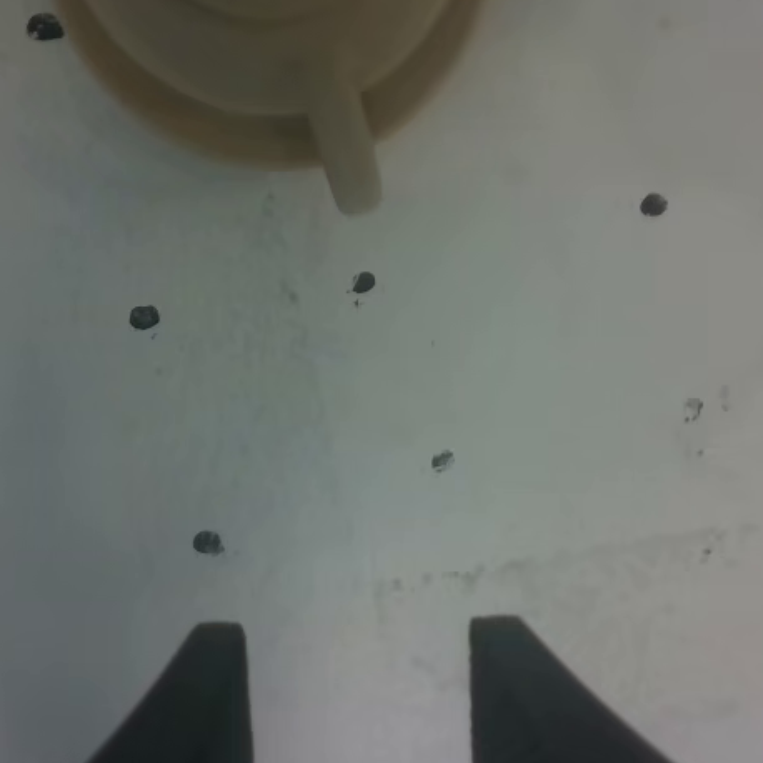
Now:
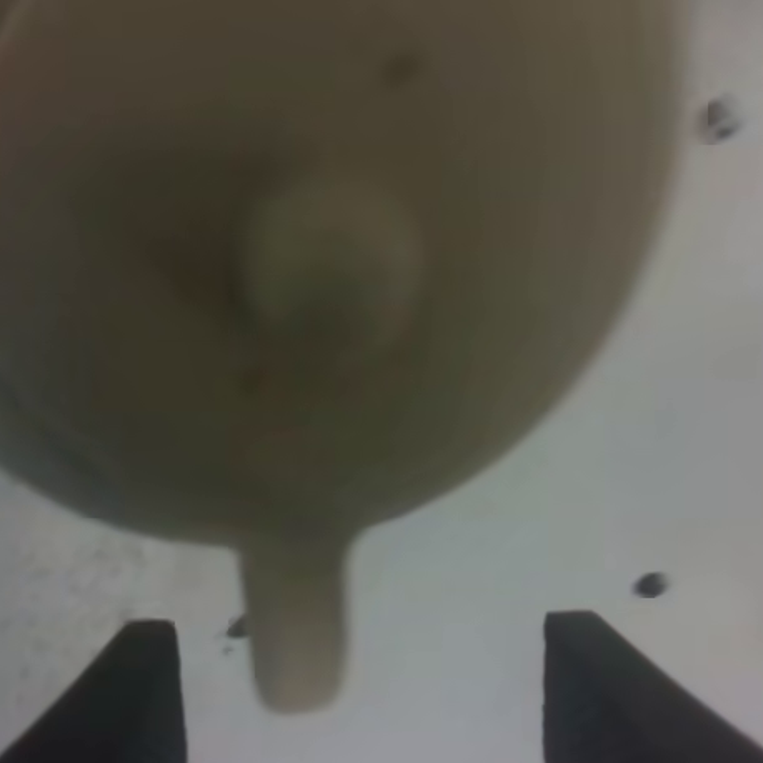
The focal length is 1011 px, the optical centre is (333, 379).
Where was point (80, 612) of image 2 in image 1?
[245, 291]
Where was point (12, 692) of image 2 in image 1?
[217, 353]
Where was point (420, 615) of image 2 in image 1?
[470, 264]
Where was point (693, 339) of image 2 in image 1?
[603, 23]
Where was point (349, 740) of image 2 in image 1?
[446, 367]
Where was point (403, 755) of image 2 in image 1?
[490, 374]
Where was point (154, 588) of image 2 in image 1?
[287, 269]
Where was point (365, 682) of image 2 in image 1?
[446, 320]
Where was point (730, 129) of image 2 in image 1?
out of view
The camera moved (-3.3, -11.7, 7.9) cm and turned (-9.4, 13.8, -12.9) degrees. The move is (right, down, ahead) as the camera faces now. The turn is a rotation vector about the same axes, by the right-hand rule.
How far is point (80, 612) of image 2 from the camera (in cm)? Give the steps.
In image 1: (245, 291)
Lens distortion: small
Without the rotation = (245, 291) rotated by (9.4, -13.8, 12.9) degrees = (28, 64)
Shift in y = 64 - 612 = -548 px
Pixels from centre = 64 - 379 = -315 px
Depth = (focal length * move down - pixels from centre * move ahead) / shift = (1011 * (-11.7) - (-315) * 7.9) / (-548) = (-11828.7 - (-2488.5)) / (-548) = -9340.2 / (-548) = 17.0 cm
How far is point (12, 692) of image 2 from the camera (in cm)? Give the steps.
In image 1: (217, 353)
Lens distortion: small
Without the rotation = (217, 353) rotated by (9.4, -13.8, 12.9) degrees = (-16, 122)
Shift in y = 122 - 692 = -570 px
Pixels from centre = 122 - 379 = -257 px
Depth = (focal length * move down - pixels from centre * move ahead) / shift = (1011 * (-11.7) - (-257) * 7.9) / (-570) = (-11828.7 - (-2030.3)) / (-570) = -9798.4 / (-570) = 17.2 cm
